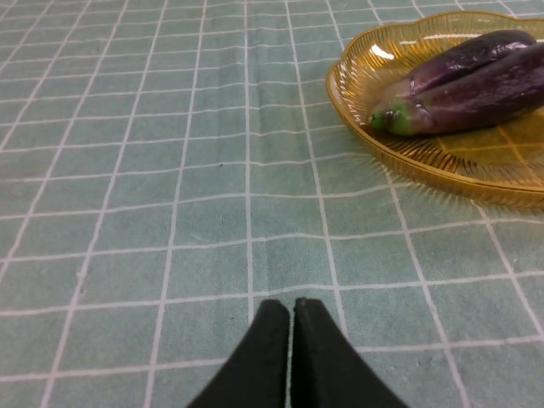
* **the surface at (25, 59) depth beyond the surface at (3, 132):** 0.103 m.
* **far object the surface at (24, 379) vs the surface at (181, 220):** The surface at (181, 220).
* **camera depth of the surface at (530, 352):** 0.243 m.
